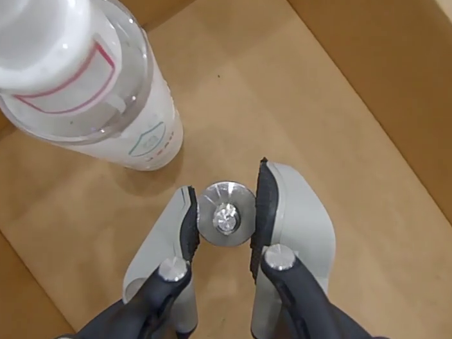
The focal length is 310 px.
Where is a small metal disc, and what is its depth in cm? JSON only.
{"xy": [226, 215], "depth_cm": 12.2}
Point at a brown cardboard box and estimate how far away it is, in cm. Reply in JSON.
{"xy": [417, 34], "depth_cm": 12.0}
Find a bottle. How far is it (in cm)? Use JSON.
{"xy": [69, 67], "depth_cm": 5.8}
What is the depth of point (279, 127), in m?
0.171
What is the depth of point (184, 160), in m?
0.168
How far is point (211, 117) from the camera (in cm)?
17.0
